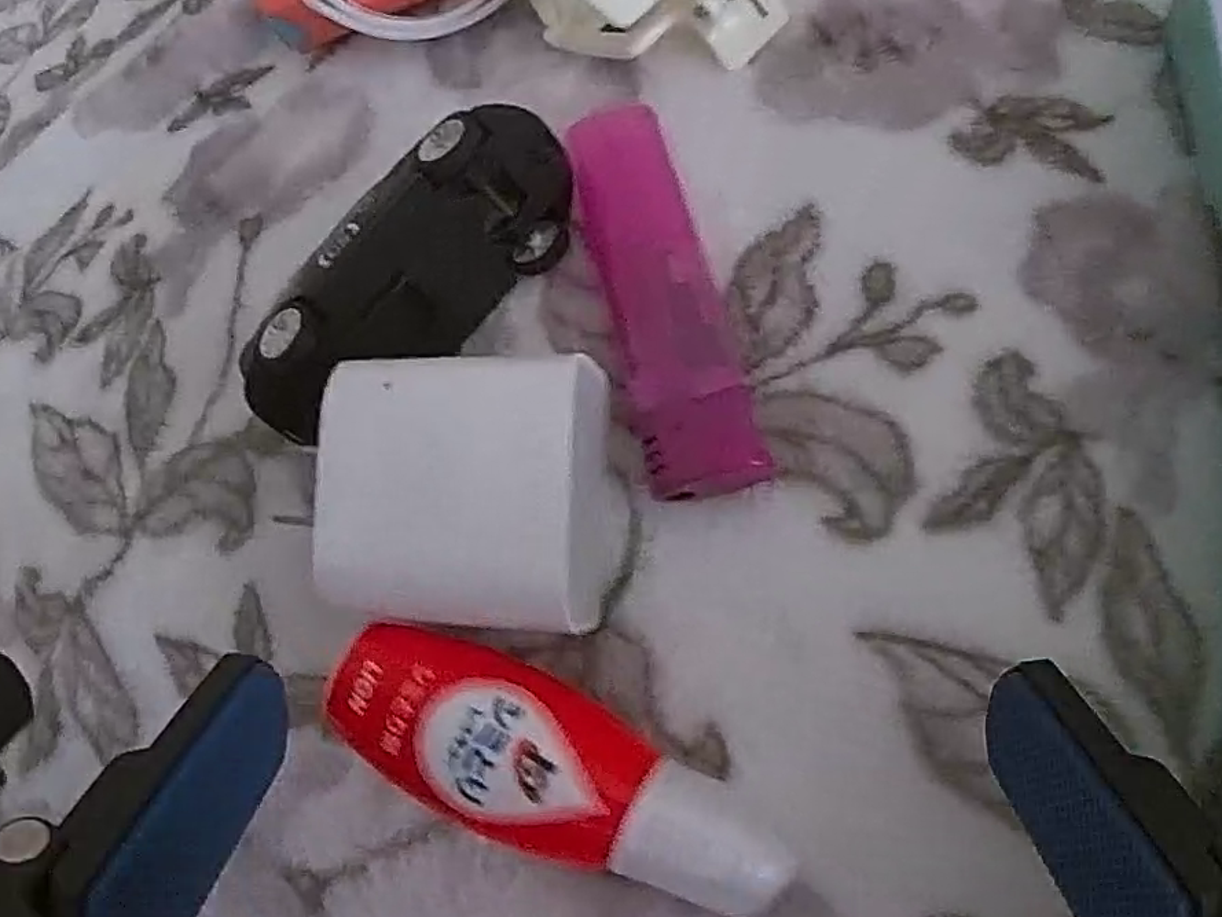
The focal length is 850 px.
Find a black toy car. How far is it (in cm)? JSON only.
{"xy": [417, 264], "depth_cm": 14.5}
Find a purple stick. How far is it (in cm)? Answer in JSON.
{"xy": [671, 326], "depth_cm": 14.4}
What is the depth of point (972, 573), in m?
0.13
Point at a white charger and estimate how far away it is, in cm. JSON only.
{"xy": [465, 498], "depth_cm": 12.2}
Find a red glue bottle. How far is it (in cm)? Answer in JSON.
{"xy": [534, 766], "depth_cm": 11.3}
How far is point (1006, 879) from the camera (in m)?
0.11
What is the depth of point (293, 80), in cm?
20.9
